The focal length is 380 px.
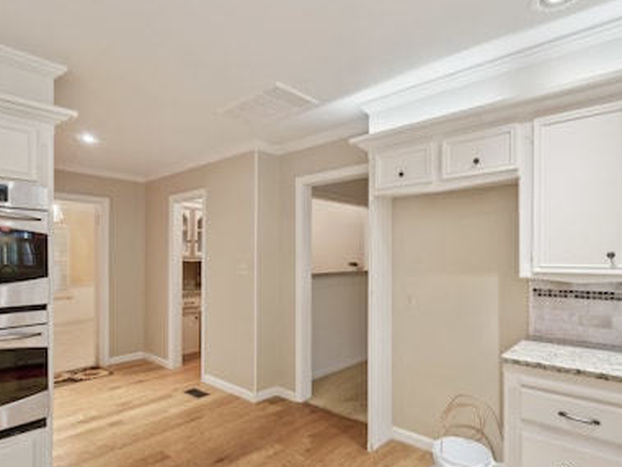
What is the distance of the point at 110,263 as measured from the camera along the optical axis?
490cm

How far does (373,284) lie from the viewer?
277 cm

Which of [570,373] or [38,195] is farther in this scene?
[38,195]

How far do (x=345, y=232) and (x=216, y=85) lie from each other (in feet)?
9.76

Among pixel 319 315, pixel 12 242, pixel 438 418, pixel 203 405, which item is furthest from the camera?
pixel 319 315

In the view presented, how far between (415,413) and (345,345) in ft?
6.66

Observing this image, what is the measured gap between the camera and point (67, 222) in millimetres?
7621

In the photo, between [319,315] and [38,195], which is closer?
[38,195]

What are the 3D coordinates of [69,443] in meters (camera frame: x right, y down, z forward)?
(-1.82, 1.59, 2.80)

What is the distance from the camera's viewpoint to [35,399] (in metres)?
2.10

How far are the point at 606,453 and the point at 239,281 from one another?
3112 mm

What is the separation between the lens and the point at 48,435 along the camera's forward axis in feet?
7.03

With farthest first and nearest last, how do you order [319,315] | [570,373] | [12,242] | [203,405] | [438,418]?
[319,315] → [203,405] → [438,418] → [12,242] → [570,373]

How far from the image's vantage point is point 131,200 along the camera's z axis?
519cm

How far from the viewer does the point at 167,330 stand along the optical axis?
4.85 metres

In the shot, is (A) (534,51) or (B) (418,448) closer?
(A) (534,51)

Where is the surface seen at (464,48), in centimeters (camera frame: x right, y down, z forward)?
(86, -103, 221)

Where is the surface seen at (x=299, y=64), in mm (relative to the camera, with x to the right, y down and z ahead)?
(-68, -1008, 2375)

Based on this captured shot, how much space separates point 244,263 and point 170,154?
149 cm

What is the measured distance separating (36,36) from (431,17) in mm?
2042

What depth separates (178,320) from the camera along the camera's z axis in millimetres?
4832

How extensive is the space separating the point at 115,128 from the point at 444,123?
277cm

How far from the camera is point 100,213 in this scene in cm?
492
